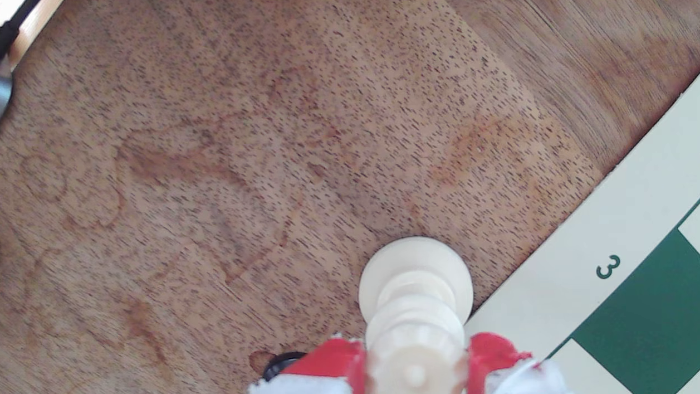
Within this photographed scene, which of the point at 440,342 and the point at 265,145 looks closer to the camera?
the point at 440,342

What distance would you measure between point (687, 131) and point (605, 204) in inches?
1.06

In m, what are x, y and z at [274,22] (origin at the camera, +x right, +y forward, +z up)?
(-0.017, 0.146, 0.038)

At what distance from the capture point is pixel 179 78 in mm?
151

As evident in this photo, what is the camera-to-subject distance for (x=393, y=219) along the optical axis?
154 mm

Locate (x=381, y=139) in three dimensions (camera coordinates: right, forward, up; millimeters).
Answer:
(7, 150, 13)

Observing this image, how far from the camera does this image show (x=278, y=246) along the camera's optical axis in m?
0.158

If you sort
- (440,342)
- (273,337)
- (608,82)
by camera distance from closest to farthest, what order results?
(440,342), (608,82), (273,337)

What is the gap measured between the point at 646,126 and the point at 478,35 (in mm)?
44

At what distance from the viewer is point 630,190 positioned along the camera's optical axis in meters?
0.146

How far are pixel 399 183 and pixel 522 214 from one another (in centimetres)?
2.8

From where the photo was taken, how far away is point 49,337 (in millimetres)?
171

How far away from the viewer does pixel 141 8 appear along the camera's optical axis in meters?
0.147

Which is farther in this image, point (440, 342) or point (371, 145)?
point (371, 145)

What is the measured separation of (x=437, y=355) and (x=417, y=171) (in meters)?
0.052

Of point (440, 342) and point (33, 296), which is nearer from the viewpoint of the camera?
point (440, 342)

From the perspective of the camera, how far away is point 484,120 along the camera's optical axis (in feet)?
0.482

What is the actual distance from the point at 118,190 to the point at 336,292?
59 millimetres

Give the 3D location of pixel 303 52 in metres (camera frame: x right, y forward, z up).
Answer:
(-0.010, 0.147, 0.032)

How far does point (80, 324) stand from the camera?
168 mm

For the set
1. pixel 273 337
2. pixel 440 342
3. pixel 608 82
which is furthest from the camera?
pixel 273 337

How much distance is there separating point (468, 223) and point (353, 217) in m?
0.026

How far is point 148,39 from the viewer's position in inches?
5.86
